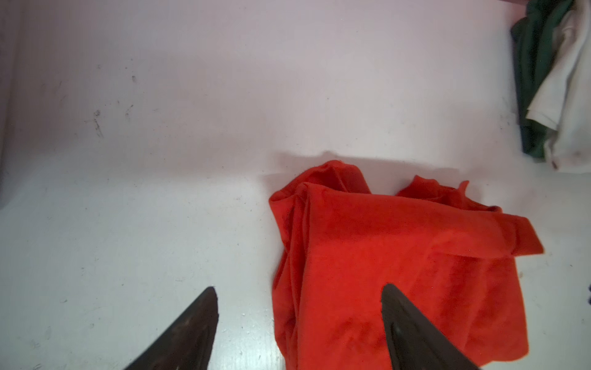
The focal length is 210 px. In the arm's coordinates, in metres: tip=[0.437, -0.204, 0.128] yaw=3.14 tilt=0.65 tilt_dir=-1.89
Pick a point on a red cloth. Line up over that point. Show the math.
Red cloth: pixel (440, 244)
Where the gripper would land: (267, 254)
Offset right in the picture ≈ 0.141 m
Offset up in the picture ≈ 0.012 m
Picture right, in the arm's axes = (cos(yaw), sin(yaw)) = (cos(3.14), sin(3.14)) = (-1.000, 0.002)
Picture up, in the arm's axes = (-sin(yaw), cos(yaw)) = (-0.002, -1.000)
Move = offset right · picture right + offset up · picture up = 0.141 · (-1.000, 0.002) + 0.012 · (-0.002, -1.000) = (-0.141, -0.012) m
Target = tip + move = (0.437, -0.204) + (-0.141, -0.012) = (0.296, -0.216) m
Length of the move = √((-0.141)² + (-0.012)²) = 0.142 m
Lined up to begin with (within 0.02 m)? 0.142 ≥ 0.02, so no
